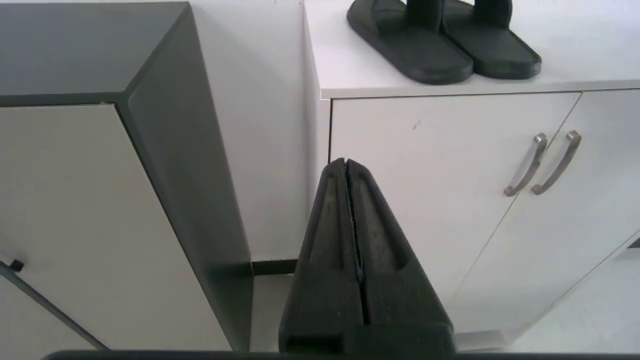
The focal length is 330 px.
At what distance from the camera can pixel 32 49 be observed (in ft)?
1.005

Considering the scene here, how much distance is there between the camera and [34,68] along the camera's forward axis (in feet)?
0.910

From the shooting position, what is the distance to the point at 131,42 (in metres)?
0.321

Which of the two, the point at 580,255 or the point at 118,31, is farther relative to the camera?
the point at 580,255

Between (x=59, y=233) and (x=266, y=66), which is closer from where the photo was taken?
(x=59, y=233)

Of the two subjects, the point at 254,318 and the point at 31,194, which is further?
the point at 254,318

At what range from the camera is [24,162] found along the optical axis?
0.284 metres

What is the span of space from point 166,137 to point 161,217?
0.285ft

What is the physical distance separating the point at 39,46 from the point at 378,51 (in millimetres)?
324

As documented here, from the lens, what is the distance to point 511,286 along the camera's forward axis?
1.720ft

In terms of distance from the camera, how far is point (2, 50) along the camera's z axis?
0.305 meters

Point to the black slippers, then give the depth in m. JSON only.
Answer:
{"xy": [440, 35], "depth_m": 0.286}

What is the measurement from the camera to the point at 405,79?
259 mm

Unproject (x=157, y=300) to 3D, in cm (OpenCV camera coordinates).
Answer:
(-23.6, 17.0, 46.8)

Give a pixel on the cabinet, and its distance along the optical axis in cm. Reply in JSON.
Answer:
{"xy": [429, 200], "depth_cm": 35.0}

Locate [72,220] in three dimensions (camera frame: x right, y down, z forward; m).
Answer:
(-0.263, 0.040, 0.342)

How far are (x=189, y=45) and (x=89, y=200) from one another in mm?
223

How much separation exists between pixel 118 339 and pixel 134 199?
0.367 m

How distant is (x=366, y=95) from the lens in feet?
0.830
